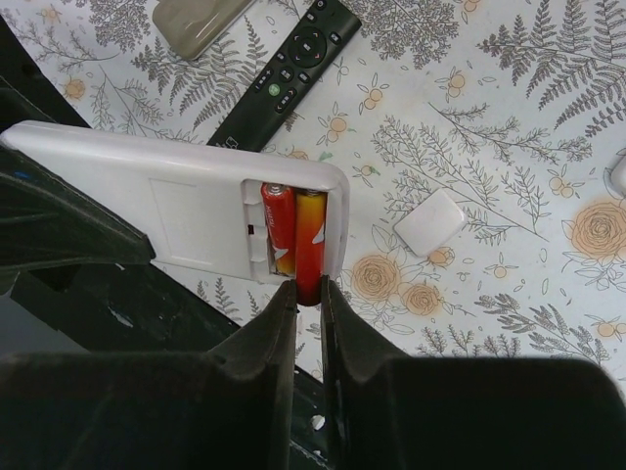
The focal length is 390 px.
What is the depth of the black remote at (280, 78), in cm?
29.9
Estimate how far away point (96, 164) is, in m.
0.132
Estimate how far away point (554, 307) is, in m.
0.296
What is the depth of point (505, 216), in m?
0.293
